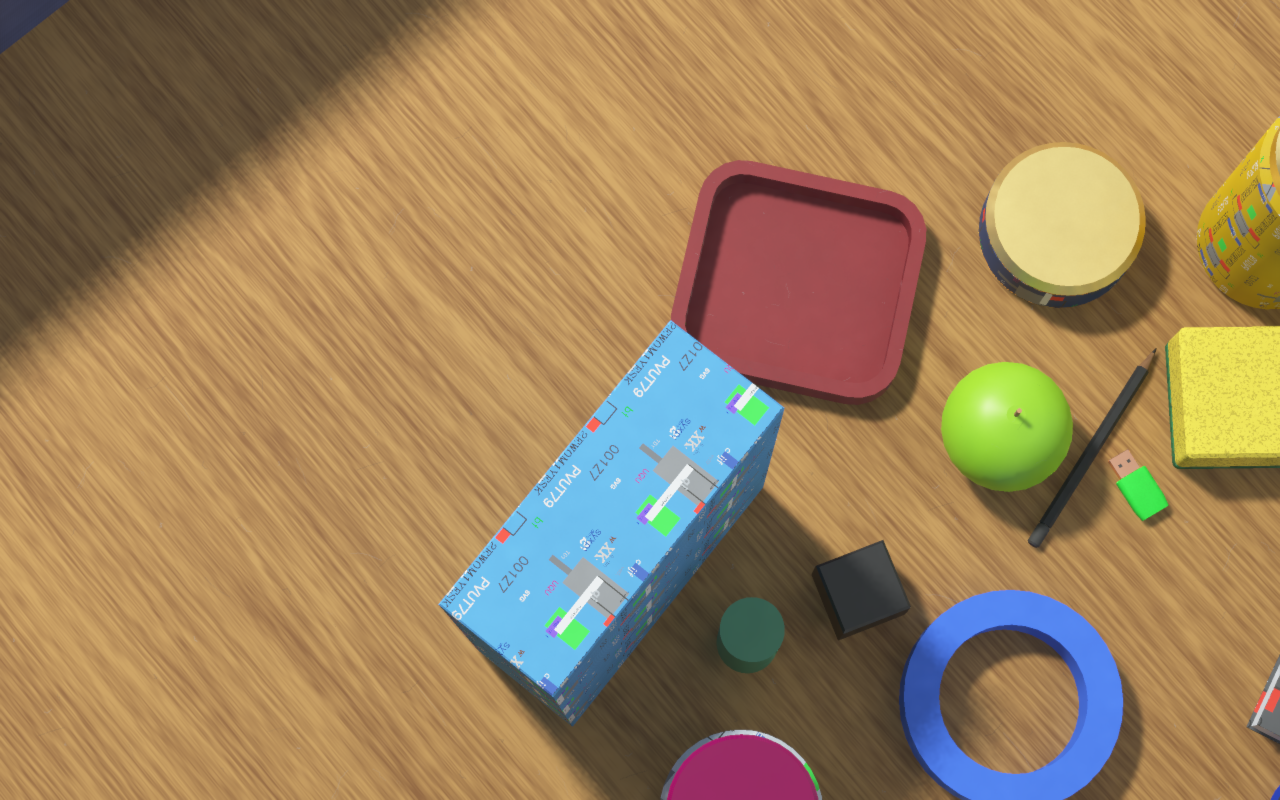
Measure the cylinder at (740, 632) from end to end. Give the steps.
Physical size ≈ 3.2 cm
Endpoints: (719, 627), (781, 643)
Size in the image = √((781 - 719)² + (643 - 627)²) = 64 px
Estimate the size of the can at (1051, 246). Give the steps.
Physical size ≈ 8.8 cm
Endpoints: (1025, 299), (1099, 151)
Size in the image = √((1099 - 1025)² + (299 - 151)²) = 165 px
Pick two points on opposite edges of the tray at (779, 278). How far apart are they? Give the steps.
Physical size ≈ 12.4 cm
Endpoints: (684, 257), (911, 307)
Size in the image = √((911 - 684)² + (307 - 257)²) = 232 px
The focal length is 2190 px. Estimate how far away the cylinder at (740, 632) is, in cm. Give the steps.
Depth = focal length · physical size / size in the image = 2190 · 3.2 / 64 = 109.5 cm
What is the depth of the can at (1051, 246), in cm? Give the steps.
Depth = focal length · physical size / size in the image = 2190 · 8.8 / 165 = 116.8 cm
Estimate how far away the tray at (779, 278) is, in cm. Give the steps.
Depth = focal length · physical size / size in the image = 2190 · 12.4 / 232 = 117.1 cm
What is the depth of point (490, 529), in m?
1.17
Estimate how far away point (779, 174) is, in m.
1.19
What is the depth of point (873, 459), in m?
1.17
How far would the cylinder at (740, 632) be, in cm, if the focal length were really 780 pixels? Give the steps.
Depth = focal length · physical size / size in the image = 780 · 3.2 / 64 = 39.0 cm
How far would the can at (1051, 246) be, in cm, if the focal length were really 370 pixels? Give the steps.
Depth = focal length · physical size / size in the image = 370 · 8.8 / 165 = 19.7 cm
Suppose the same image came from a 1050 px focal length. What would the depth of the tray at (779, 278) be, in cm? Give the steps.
Depth = focal length · physical size / size in the image = 1050 · 12.4 / 232 = 56.1 cm
